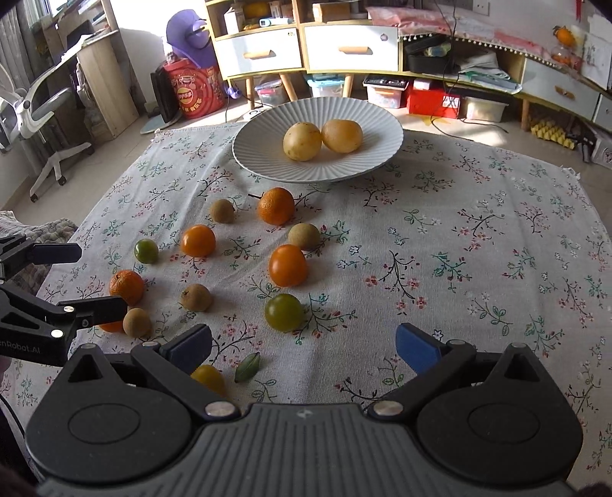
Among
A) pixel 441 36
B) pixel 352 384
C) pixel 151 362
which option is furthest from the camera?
pixel 441 36

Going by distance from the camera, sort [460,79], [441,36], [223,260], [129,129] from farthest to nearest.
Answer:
[129,129] > [460,79] > [441,36] > [223,260]

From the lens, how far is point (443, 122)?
3.218ft

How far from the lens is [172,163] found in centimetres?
38.9

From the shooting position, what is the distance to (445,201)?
0.914 feet

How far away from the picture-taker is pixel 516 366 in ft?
0.226

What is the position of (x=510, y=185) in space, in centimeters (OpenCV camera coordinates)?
(26.6, -9.6, 28.6)

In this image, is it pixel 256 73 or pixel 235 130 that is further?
pixel 256 73

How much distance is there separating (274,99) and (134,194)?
103.4 cm

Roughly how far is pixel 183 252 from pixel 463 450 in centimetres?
29.2

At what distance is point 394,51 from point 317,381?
1145 mm

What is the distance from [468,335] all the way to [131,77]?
2130 millimetres

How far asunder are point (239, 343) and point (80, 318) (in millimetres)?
124

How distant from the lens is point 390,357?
0.627 feet

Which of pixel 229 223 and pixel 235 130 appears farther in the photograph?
pixel 235 130

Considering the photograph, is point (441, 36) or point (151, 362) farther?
point (441, 36)

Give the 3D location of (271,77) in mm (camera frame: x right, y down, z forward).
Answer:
(-146, -826, 1099)

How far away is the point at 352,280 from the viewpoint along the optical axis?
23.0 centimetres

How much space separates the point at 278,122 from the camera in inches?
14.57

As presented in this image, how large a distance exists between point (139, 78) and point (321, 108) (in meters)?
1.734

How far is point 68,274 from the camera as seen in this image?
27.9 cm

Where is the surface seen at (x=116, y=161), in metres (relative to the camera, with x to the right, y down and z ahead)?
(-0.981, -0.514, 1.190)

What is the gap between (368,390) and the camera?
0.178m
